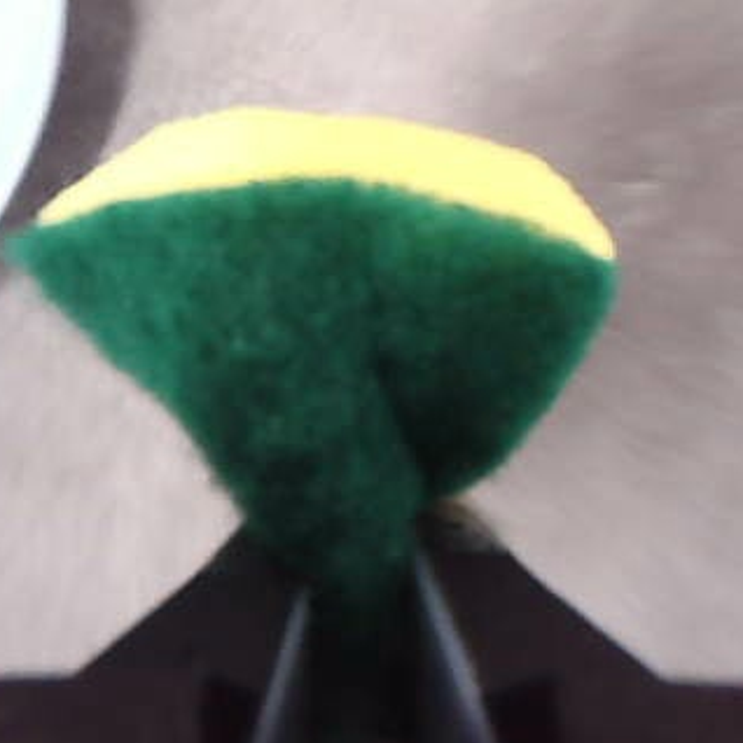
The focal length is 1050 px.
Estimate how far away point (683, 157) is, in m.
0.254
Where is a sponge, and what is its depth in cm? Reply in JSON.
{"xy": [353, 297], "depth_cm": 9.8}
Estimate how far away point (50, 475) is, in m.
0.246
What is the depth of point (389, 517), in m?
0.101
